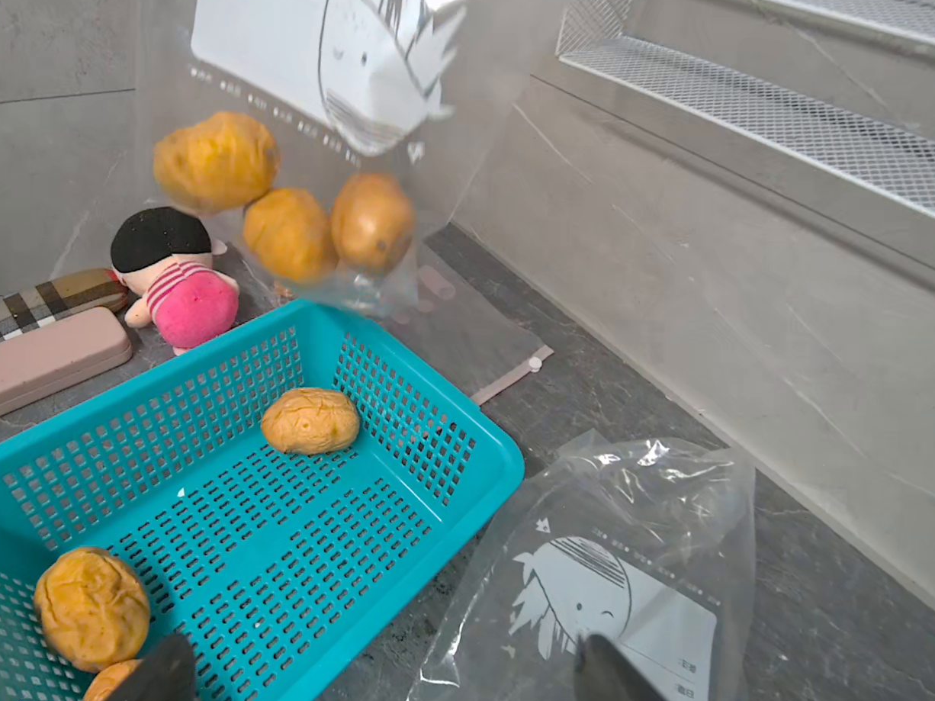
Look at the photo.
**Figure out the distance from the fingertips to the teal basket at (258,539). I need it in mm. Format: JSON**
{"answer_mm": 371}

